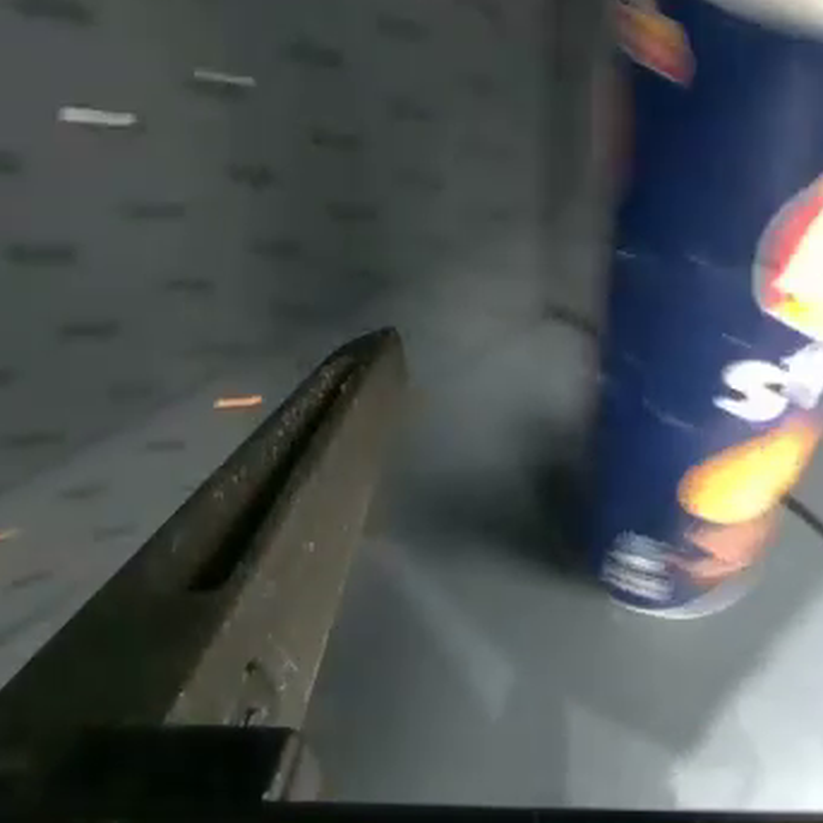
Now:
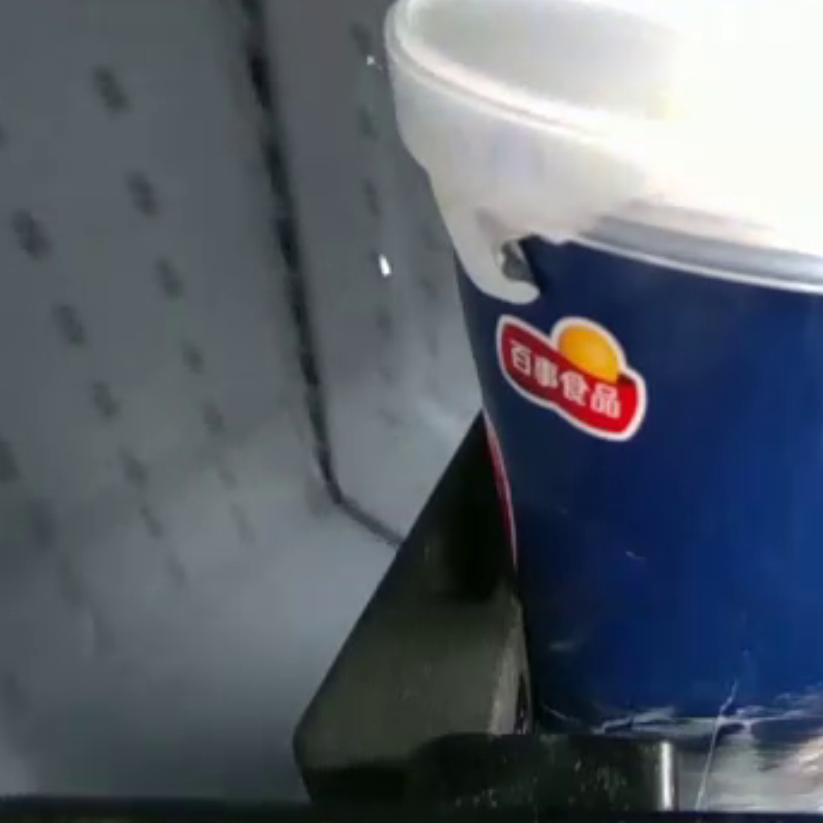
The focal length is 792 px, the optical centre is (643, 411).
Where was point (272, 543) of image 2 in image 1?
[514, 333]
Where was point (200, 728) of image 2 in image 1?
[457, 458]
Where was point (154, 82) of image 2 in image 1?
out of view
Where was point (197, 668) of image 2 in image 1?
[456, 415]
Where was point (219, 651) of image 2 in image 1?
[472, 406]
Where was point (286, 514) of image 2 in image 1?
[526, 311]
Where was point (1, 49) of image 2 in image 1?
out of view
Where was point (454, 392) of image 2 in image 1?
hidden
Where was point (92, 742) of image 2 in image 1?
[382, 451]
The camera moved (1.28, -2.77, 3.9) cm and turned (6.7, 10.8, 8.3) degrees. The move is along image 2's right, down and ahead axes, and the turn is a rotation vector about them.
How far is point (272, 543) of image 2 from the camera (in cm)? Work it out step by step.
Same point in image 1: (514, 333)
Lens distortion: small
Corrected for the turn = (514, 333) rotated by (-6.7, -10.8, -8.3) degrees = (351, 456)
Disparity in y = 456 - 543 = -87 px
Pixels from centre = 456 - 411 = 45 px
Depth = (focal length × move down - pixels from centre × move ahead) / disparity = (792 × (-2.77) - 45 × 3.9) / (-87) = (-2193.84 - 175.5) / (-87) = -2369.34 / (-87) = 27.2 cm
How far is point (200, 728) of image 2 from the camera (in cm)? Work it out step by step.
Same point in image 1: (457, 458)
Lens distortion: small
Corrected for the turn = (457, 458) rotated by (-6.7, -10.8, -8.3) degrees = (303, 598)
Disparity in y = 598 - 728 = -130 px
Pixels from centre = 598 - 411 = 187 px
Depth = (focal length × move down - pixels from centre × move ahead) / disparity = (792 × (-2.77) - 187 × 3.9) / (-130) = (-2193.84 - 729.3) / (-130) = -2923.14 / (-130) = 22.5 cm
